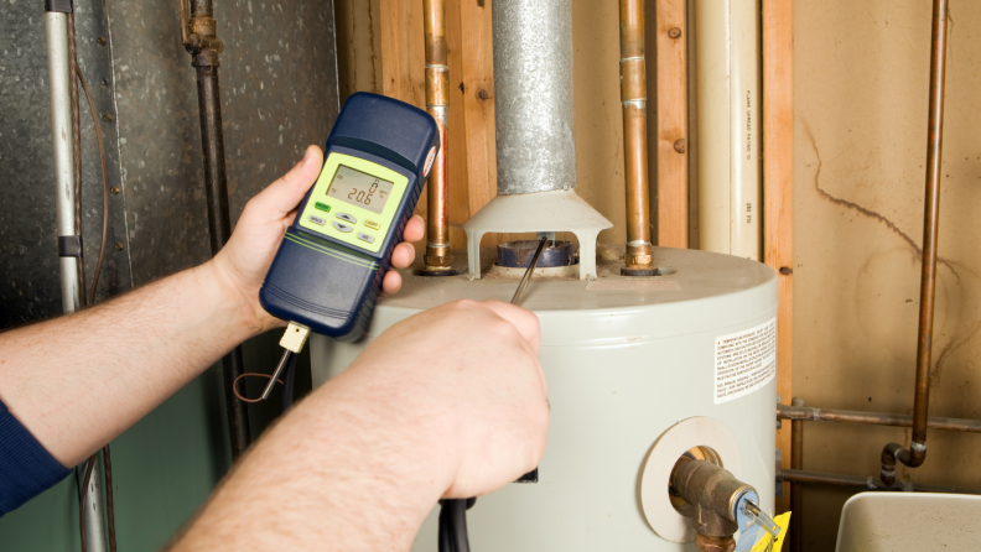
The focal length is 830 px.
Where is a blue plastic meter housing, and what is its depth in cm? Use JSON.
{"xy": [331, 261], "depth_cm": 62.2}
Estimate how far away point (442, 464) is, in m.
0.451
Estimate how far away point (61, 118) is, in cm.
74.9
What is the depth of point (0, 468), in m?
0.634
